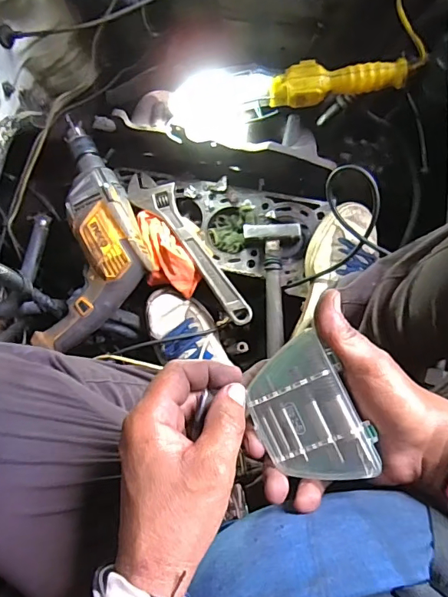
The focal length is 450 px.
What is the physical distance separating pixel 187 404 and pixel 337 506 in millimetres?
118

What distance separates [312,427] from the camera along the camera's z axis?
307 millimetres

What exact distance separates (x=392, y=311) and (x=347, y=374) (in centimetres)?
16.0

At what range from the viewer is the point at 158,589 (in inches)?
9.29

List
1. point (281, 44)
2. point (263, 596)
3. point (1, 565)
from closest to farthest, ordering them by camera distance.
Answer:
point (263, 596)
point (1, 565)
point (281, 44)

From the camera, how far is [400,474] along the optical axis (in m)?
0.300

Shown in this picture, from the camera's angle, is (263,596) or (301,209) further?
(301,209)

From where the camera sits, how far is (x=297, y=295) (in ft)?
2.137

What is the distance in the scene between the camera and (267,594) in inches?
9.88

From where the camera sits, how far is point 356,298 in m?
0.497

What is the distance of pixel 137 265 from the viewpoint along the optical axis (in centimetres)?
63.6

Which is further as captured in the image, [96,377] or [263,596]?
[96,377]

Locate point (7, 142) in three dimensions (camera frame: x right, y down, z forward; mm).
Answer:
(-341, -245, 711)

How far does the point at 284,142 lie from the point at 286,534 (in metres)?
0.534

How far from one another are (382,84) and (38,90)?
0.558 meters

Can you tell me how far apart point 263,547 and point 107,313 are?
0.432 metres

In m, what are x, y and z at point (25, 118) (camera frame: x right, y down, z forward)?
(-0.325, -0.295, 0.742)

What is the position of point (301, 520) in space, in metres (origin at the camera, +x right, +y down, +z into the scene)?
(0.049, 0.141, 0.288)

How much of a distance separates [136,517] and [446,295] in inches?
11.36

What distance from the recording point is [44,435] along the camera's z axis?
338 mm

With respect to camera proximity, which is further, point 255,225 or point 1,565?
point 255,225

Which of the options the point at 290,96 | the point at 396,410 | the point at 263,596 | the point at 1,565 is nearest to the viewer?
the point at 263,596

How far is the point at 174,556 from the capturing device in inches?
9.43
